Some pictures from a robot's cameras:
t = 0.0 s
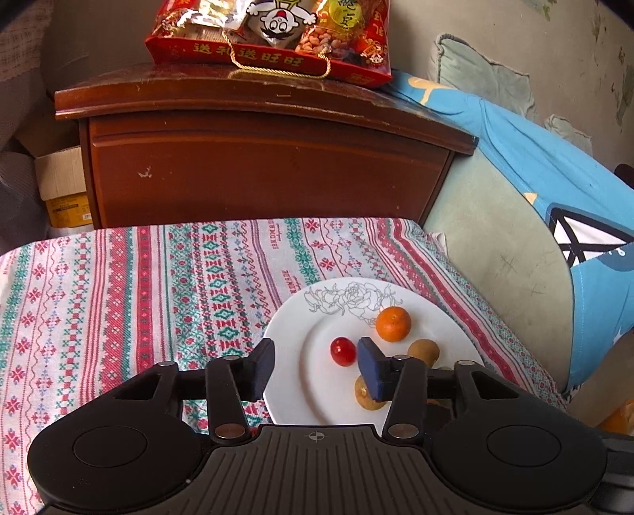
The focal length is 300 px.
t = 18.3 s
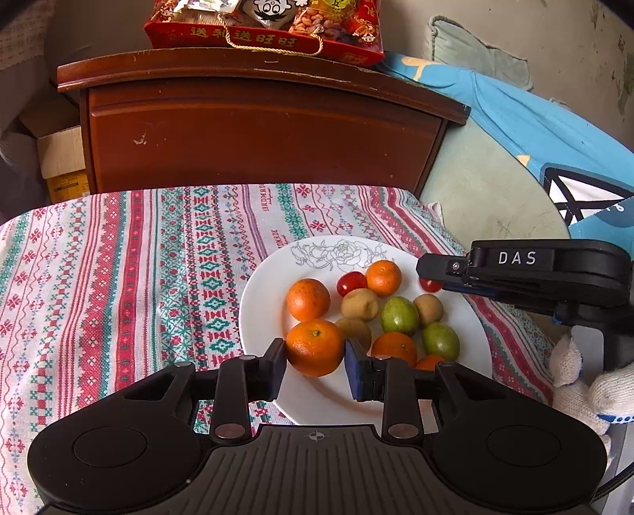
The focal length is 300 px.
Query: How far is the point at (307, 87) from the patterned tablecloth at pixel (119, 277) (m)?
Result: 0.256 m
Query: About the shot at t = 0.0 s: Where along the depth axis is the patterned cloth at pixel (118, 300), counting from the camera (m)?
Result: 0.215 m
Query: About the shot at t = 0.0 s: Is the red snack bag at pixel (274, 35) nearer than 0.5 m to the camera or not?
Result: yes
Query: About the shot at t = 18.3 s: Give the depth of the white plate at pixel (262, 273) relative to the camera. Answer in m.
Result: 0.225 m
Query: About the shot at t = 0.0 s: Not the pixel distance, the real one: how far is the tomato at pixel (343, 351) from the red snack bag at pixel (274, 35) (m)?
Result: 0.437 m
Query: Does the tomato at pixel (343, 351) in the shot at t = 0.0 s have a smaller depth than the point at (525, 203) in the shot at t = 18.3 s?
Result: yes
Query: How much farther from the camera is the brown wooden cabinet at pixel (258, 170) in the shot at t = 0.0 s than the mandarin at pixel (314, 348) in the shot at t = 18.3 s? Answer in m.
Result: 0.153 m
